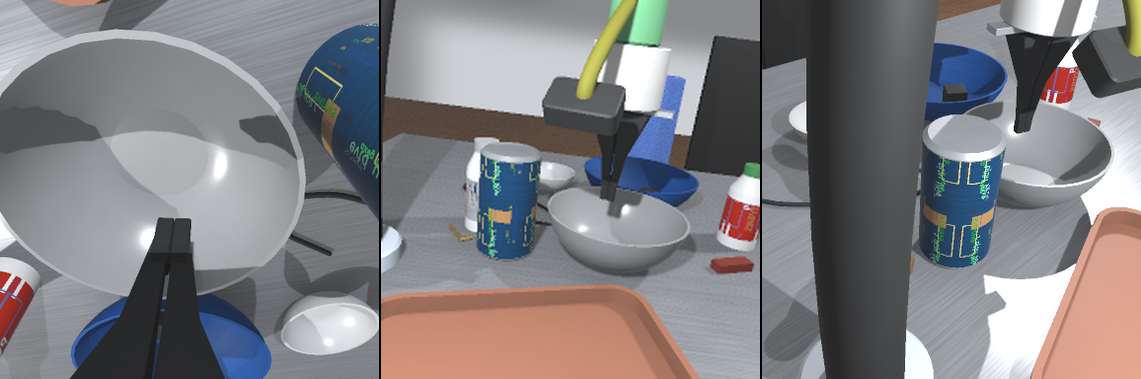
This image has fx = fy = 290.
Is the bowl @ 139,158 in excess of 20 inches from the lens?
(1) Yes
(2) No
2

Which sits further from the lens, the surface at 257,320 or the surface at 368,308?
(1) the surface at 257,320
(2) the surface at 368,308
1

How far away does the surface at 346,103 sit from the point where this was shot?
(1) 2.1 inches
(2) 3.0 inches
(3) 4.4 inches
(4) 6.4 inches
3

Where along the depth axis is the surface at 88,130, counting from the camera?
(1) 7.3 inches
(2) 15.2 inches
1

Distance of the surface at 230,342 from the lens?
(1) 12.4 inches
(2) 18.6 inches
1

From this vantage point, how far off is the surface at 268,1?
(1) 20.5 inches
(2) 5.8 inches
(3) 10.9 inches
2

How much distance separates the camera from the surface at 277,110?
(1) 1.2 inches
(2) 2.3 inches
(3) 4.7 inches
3

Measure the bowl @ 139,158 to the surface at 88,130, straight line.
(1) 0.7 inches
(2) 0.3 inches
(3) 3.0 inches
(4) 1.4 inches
4

